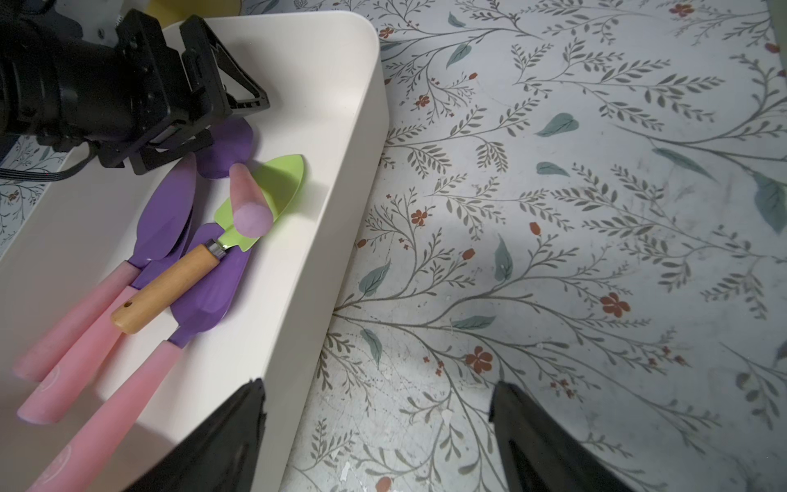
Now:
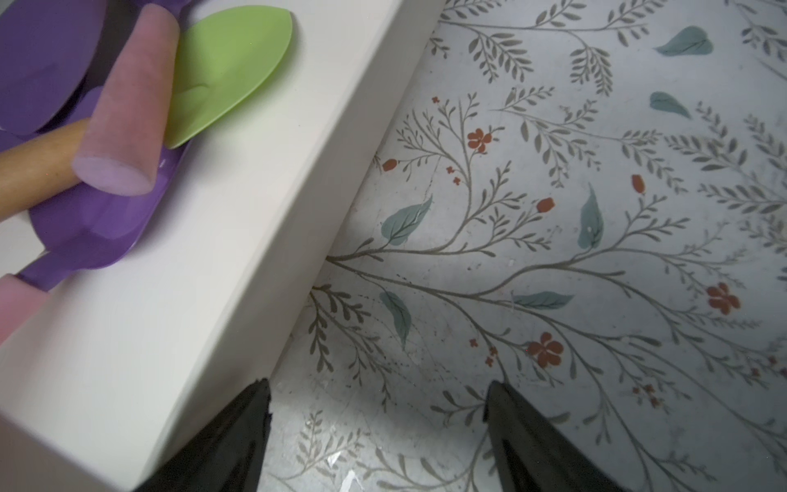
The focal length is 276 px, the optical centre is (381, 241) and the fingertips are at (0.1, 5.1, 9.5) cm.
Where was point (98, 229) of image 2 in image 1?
[206, 308]
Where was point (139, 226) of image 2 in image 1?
[227, 301]
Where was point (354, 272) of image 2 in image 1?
[343, 318]
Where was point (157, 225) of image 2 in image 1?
[236, 302]
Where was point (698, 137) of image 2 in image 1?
[577, 188]
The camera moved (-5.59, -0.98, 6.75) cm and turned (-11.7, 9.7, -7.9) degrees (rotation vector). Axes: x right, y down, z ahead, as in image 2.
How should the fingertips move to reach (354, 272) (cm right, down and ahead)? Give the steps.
In image 1: (343, 318)
Lens distortion: small
With the camera's turn undone = (343, 318) rotated by (11.7, -9.7, 7.9) degrees = (289, 253)
Disparity in x = 289 - 354 = -65 px
Pixels from centre = 289 - 381 = -92 px
Depth = (focal length × move right - pixels from centre × move ahead) / disparity = (276 × (-5.59) - (-92) × 6.75) / (-65) = (-1542.84 - (-621)) / (-65) = -921.84 / (-65) = 14.2 cm
Right of the camera = (x - centre x) × depth / focal length = (354 - 381) × 14.2 / 276 = -1.4 cm
Down from the camera = (y - centre y) × depth / focal length = (272 - 241) × 14.2 / 276 = 1.6 cm
From the fingertips = (right, down, depth) - fingertips = (-1.4, 1.6, 14.2) - (0.1, 5.1, 9.5) = (-1.5, -3.5, 4.7) cm
Would closing now pinch that exact spot? no
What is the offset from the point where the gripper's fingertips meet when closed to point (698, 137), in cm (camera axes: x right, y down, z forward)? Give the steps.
In image 1: (577, 188)
Lens distortion: small
With the camera's turn undone = (577, 188) rotated by (11.7, -9.7, 7.9) degrees = (530, 159)
Disparity in x = 530 - 698 = -168 px
Pixels from centre = 530 - 381 = 149 px
Depth = (focal length × move right - pixels from centre × move ahead) / disparity = (276 × (-5.59) - 149 × 6.75) / (-168) = (-1542.84 - 1005.75) / (-168) = -2548.59 / (-168) = 15.2 cm
Right of the camera ≈ 17.6 cm
Down from the camera ≈ -5.3 cm
From the fingertips = (right, down, depth) - fingertips = (17.6, -5.3, 15.2) - (0.1, 5.1, 9.5) = (17.5, -10.4, 5.7) cm
Would closing now pinch that exact spot? no
